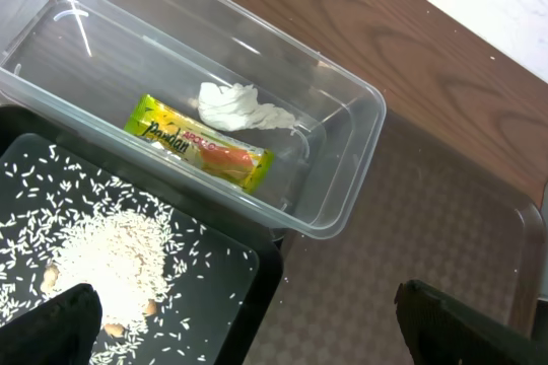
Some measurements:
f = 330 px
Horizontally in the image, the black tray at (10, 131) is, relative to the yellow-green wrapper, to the left.
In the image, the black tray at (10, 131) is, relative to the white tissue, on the left.
